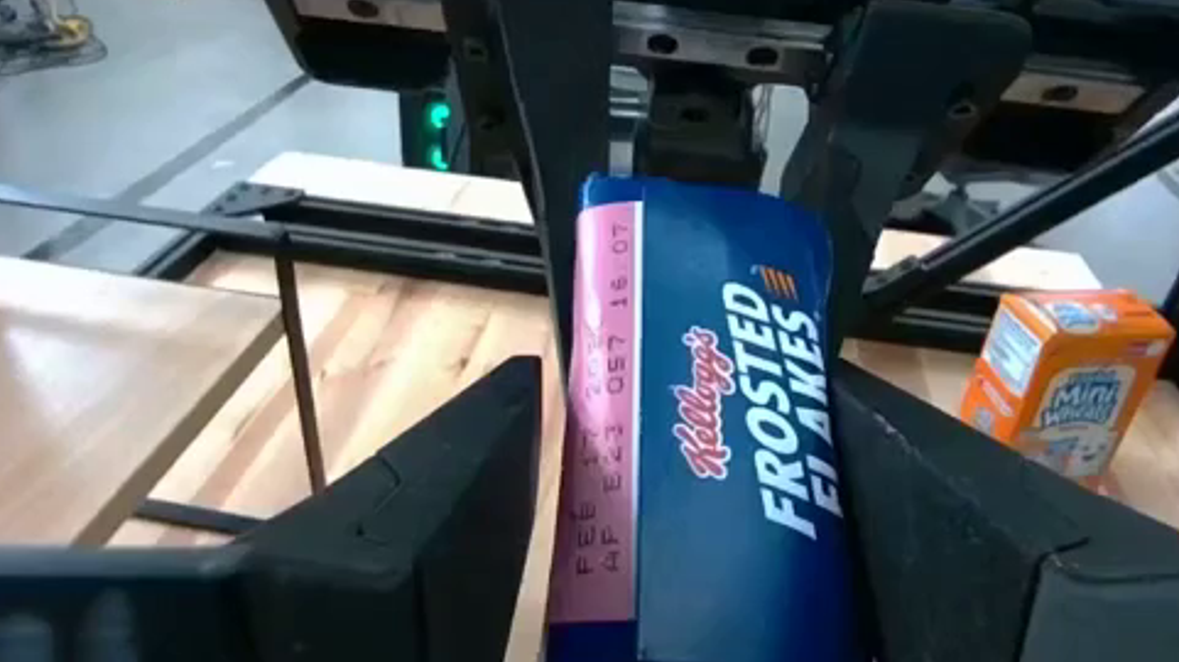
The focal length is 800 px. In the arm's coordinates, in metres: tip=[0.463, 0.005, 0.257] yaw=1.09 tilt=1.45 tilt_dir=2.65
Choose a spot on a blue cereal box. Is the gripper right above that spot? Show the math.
Blue cereal box: pixel (702, 579)
Going straight down, the gripper lands at: (686, 395)
Error right in the image ~ -0.001 m
Error up in the image ~ -0.030 m
Image right, in the arm's axes = (cos(yaw), sin(yaw)) = (cos(1.09), sin(1.09)) = (0.462, 0.887)
Image up, in the arm's axes = (-sin(yaw), cos(yaw)) = (-0.887, 0.462)
Move = error right * image right + error up * image up = -0.001 * (0.462, 0.887) + (-0.030) * (-0.887, 0.462) = (0.026, -0.015) m
Target = tip + move = (0.463, 0.005) + (0.026, -0.015) = (0.489, -0.010) m
Length of the move = sqrt(0.026**2 + (-0.015)**2) = 0.030 m
Lined up (within 0.02 m)? 0.030 >= 0.02, so no
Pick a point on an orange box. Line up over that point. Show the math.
Orange box: pixel (1062, 376)
Going straight down, the gripper lands at: (686, 395)
Error right in the image ~ 0.229 m
Error up in the image ~ 0.244 m
Image right, in the arm's axes = (cos(yaw), sin(yaw)) = (cos(1.09), sin(1.09)) = (0.462, 0.887)
Image up, in the arm's axes = (-sin(yaw), cos(yaw)) = (-0.887, 0.462)
Move = error right * image right + error up * image up = 0.229 * (0.462, 0.887) + 0.244 * (-0.887, 0.462) = (-0.111, 0.316) m
Target = tip + move = (0.463, 0.005) + (-0.111, 0.316) = (0.352, 0.321) m
Length of the move = sqrt((-0.111)**2 + 0.316**2) = 0.335 m
Lined up before moving (within 0.02 m)? 0.335 >= 0.02, so no
